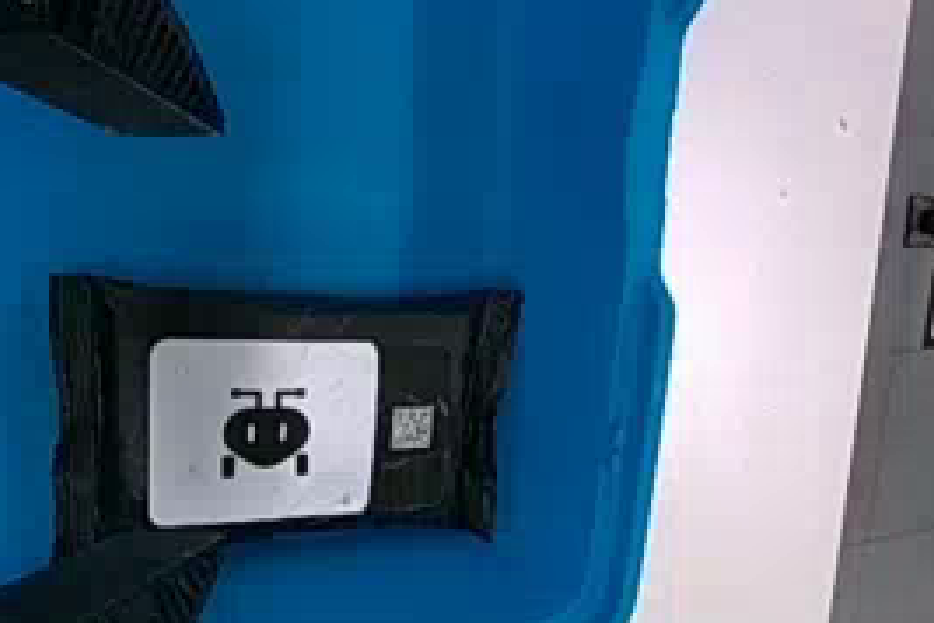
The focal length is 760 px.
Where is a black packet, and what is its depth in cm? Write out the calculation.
Pixel: (439, 341)
Edge pixels: (61, 416), (494, 416)
Apparent size = 494 - 61 = 433 px
Actual size: about 13.3 cm
Distance from the camera = focal length * actual size / apparent size = 760 * 13.3 / 433 = 23.3 cm
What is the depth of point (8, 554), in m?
0.229
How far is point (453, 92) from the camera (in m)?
0.261
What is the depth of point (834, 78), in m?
0.331
